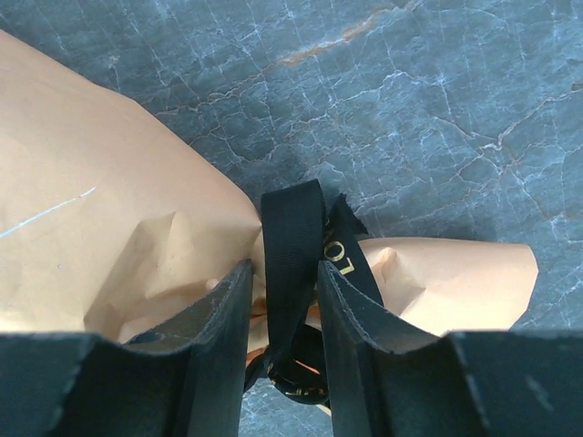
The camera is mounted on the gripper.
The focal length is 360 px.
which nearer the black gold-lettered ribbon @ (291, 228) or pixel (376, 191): black gold-lettered ribbon @ (291, 228)
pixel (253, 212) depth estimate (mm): 144
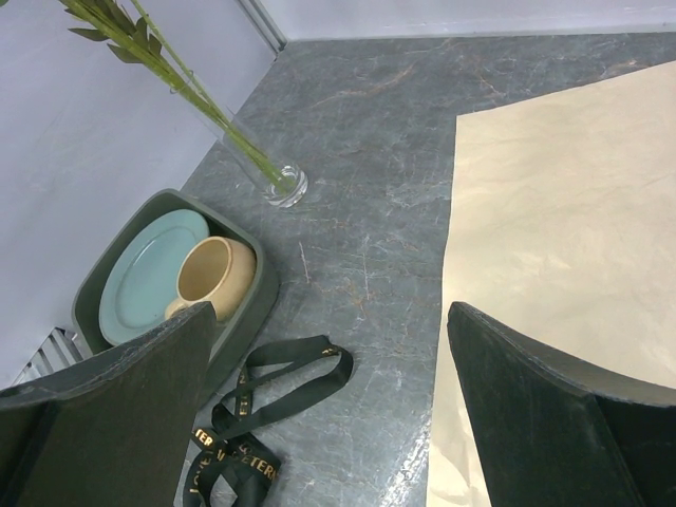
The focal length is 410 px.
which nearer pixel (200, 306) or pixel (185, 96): pixel (200, 306)
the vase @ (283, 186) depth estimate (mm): 581
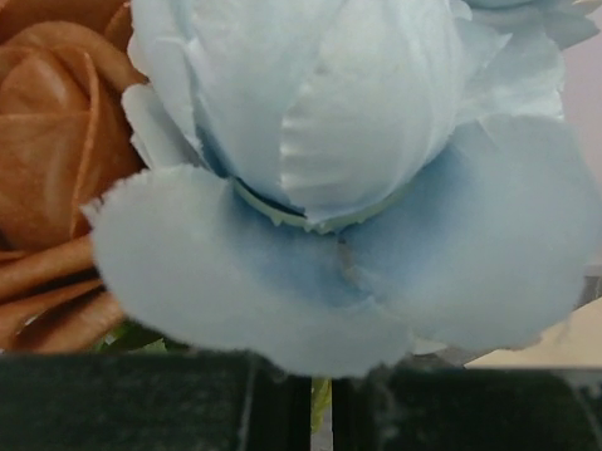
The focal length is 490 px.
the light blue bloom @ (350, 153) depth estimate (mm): 65
